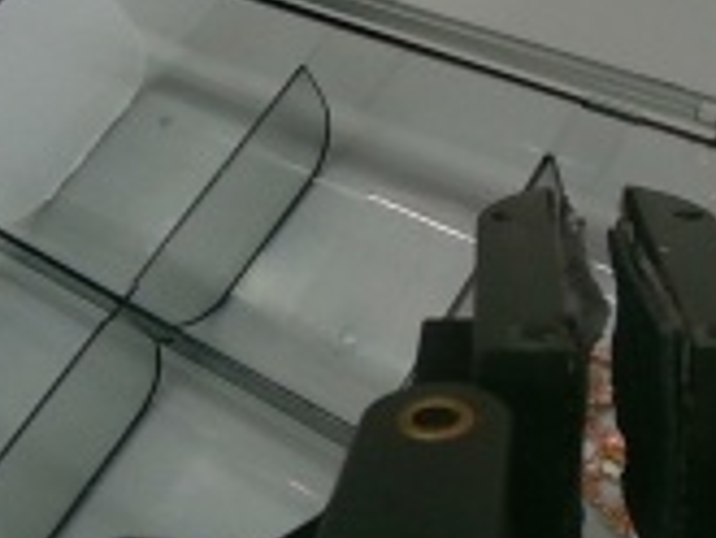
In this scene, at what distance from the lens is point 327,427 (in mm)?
180

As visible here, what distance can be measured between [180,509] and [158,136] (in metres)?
0.09

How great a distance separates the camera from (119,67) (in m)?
0.23

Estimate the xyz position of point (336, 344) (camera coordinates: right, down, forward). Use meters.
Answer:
(-0.004, 0.015, 0.190)

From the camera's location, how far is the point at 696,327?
75 mm

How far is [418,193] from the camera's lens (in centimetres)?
20.0

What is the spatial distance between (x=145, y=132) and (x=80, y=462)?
8.3cm

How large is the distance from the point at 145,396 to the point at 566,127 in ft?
0.33

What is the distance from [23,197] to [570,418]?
0.592ft

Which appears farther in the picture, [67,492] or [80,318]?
[80,318]

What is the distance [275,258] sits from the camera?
0.20 m

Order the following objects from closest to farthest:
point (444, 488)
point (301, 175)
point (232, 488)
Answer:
point (444, 488) < point (232, 488) < point (301, 175)

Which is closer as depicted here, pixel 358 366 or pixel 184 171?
pixel 358 366

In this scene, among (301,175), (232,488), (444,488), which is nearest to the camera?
(444,488)

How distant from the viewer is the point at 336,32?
7.01 inches

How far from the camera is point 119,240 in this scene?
223 millimetres

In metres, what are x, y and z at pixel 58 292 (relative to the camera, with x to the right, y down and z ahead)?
(-0.065, 0.005, 0.223)

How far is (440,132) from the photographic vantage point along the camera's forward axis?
19.0cm

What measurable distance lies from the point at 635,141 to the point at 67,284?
12.8cm

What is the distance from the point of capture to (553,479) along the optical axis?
79 mm

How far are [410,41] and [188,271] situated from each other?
6.4cm

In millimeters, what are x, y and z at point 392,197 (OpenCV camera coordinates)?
(8, -15, 202)

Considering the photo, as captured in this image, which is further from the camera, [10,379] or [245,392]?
[10,379]
